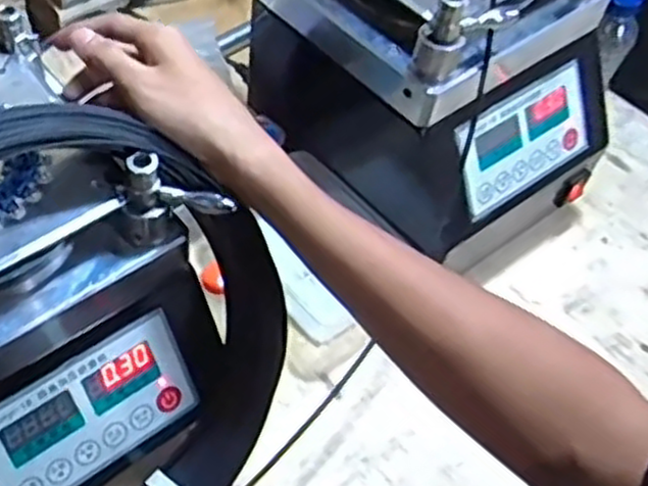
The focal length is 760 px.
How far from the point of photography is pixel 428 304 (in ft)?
1.431

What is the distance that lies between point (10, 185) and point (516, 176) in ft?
1.473

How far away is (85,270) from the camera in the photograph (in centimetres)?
45.8

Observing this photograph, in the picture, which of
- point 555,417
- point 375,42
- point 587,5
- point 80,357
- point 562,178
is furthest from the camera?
point 562,178

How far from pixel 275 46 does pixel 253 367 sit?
0.345 metres

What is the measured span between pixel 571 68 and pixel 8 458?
0.564m

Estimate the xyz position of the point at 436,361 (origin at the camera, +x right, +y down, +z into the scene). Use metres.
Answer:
(0.059, 0.066, 0.443)

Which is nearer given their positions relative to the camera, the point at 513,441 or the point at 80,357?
the point at 513,441

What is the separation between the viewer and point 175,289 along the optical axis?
0.519 meters

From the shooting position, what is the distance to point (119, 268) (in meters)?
0.468

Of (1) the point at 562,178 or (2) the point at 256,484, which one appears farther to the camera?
(1) the point at 562,178

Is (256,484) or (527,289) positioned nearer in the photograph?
(256,484)

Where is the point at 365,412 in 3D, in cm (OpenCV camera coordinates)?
(3.3, 15.2, 69.7)

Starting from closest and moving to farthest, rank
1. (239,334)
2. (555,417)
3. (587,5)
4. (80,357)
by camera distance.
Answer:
(555,417) → (80,357) → (239,334) → (587,5)

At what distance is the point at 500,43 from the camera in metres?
0.646

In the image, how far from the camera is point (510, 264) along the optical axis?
2.691 feet

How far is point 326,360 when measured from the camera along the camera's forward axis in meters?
0.688

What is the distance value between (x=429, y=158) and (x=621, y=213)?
0.303 m

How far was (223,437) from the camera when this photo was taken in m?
0.533

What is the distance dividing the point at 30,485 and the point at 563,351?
13.31 inches

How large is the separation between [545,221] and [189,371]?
45.5 centimetres

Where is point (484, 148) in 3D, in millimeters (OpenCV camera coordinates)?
(131, -81, 677)

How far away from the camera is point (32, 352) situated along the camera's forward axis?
0.464m
